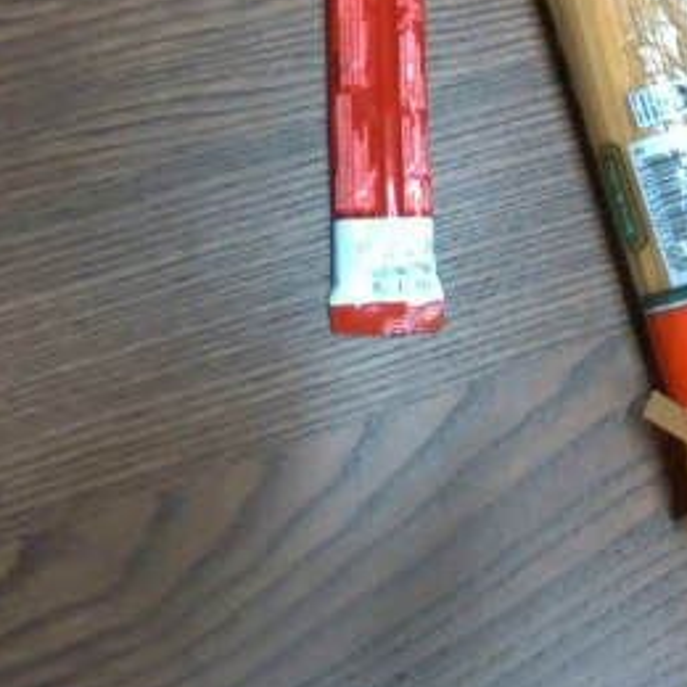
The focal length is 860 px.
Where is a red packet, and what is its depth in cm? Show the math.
Pixel: (389, 294)
Edges: (332, 82), (427, 79)
Apparent span = sqrt((427 - 332)^2 + (82 - 79)^2) = 95 px
True span: about 2.8 cm
Depth = focal length * true span / apparent span = 860 * 2.8 / 95 = 25.3 cm
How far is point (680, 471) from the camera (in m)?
0.264
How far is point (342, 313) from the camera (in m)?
0.251
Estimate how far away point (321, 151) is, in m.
0.259
